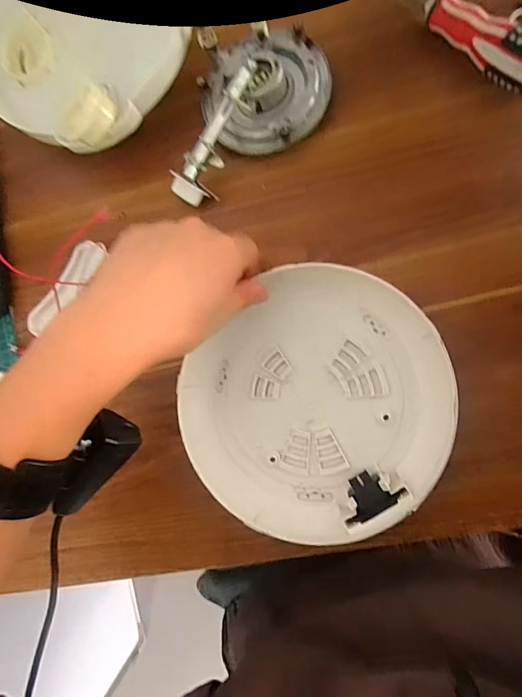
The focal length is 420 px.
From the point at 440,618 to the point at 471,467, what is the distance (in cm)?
11.1

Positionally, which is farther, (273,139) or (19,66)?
(19,66)

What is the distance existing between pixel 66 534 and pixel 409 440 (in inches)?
11.99

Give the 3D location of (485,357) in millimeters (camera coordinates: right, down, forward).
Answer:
(177, 7, 330)

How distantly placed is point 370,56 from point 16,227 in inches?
14.00

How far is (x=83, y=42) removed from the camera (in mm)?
369

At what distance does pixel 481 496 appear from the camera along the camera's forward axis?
0.320 m

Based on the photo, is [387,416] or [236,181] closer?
[387,416]

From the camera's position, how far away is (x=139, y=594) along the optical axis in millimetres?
1134

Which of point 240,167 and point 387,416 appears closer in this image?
point 387,416

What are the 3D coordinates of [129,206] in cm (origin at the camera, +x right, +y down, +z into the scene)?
(-11.6, -12.6, 37.1)

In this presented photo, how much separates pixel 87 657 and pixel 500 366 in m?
1.202

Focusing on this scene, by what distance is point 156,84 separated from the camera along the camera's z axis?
0.342 metres

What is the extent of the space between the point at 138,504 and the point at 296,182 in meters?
0.315

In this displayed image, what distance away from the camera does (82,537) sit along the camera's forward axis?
14.53 inches

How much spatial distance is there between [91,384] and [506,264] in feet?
1.013

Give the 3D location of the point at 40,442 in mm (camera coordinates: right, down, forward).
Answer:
(-114, 49, 216)

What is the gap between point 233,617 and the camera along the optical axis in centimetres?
44.3

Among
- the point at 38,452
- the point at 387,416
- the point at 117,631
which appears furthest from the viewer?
the point at 117,631

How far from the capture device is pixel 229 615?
0.451 metres

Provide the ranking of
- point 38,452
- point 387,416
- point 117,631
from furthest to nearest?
point 117,631 > point 387,416 > point 38,452

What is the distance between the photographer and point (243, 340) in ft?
1.142

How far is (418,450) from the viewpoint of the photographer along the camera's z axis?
1.023 ft
